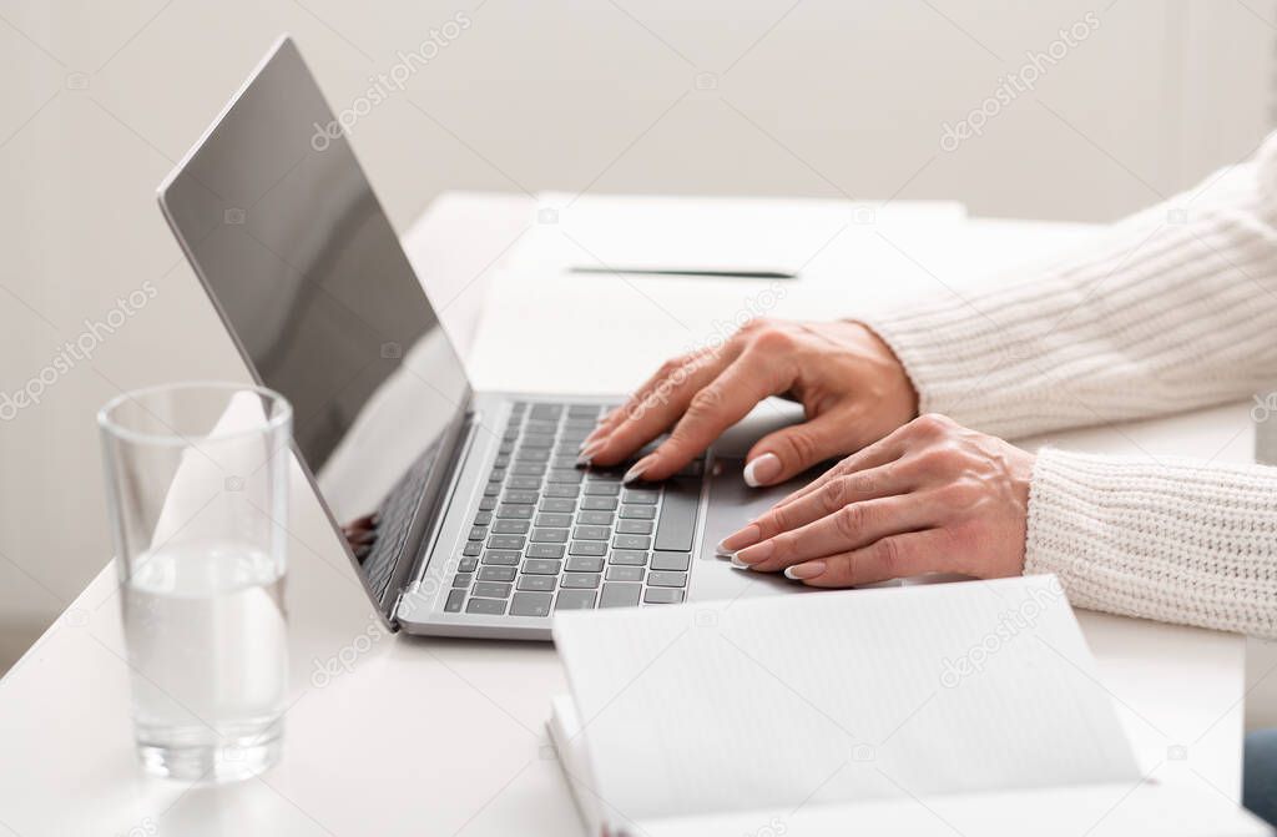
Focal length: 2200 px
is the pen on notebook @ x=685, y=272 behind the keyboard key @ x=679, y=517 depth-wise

yes

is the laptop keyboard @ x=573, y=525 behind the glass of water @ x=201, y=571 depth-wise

yes

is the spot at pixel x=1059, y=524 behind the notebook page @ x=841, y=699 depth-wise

yes

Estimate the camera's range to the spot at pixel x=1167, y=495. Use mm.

947mm from the camera.

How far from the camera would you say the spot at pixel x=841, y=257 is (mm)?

It's about 1346mm away.

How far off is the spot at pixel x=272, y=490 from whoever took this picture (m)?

It's roughly 0.823m from the lens.

